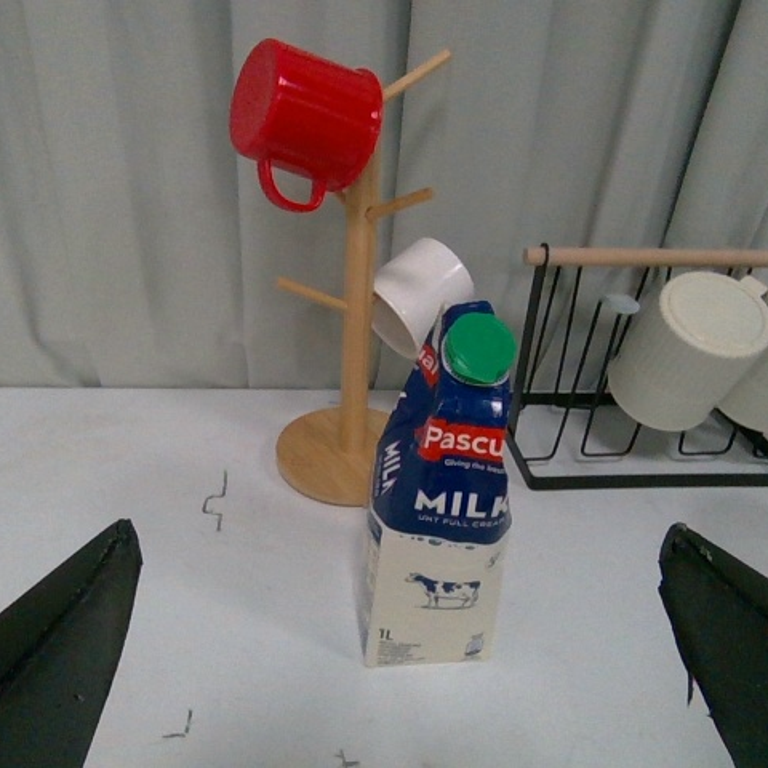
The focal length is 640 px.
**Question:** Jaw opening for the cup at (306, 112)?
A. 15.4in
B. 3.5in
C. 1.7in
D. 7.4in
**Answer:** B.

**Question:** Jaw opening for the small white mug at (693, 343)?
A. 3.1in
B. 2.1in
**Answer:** A.

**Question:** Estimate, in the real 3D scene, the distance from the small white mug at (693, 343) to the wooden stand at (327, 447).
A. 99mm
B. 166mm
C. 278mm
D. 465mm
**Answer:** C.

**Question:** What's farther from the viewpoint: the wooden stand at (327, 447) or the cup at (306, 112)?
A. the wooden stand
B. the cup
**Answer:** A.

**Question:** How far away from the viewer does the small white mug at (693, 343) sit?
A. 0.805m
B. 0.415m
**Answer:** B.

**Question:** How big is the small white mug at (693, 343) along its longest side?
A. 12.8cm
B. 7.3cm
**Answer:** A.

